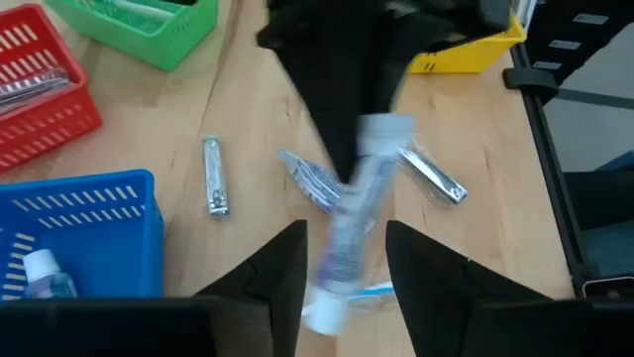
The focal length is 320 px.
1. Locate the tube in 3D relative to the camera. Output x, y, z in cm, where the axes are x forward, y left, z up.
(13.7, -1.4, -1.8)
2. Vector, fingertips to the nail clipper, camera axes x forward, y left, z up, cm.
(15.2, 9.6, 1.3)
